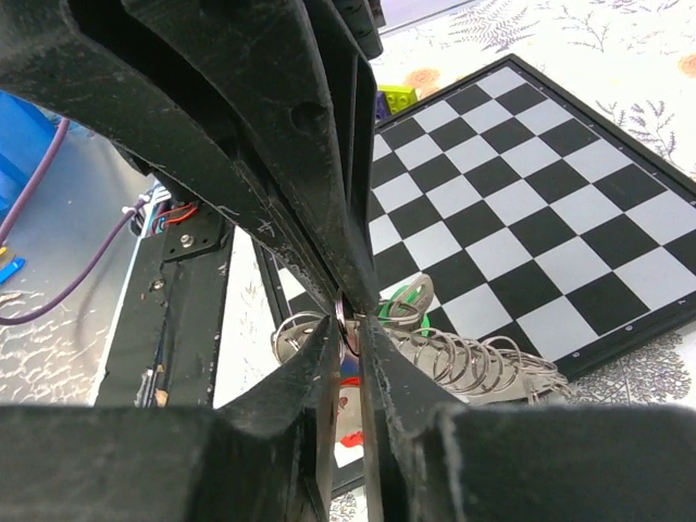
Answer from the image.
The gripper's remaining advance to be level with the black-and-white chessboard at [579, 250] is 13.4 cm.
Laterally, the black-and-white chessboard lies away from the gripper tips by 15.8 cm right.
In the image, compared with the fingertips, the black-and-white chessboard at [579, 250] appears higher.
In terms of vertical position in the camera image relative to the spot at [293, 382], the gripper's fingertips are further up.
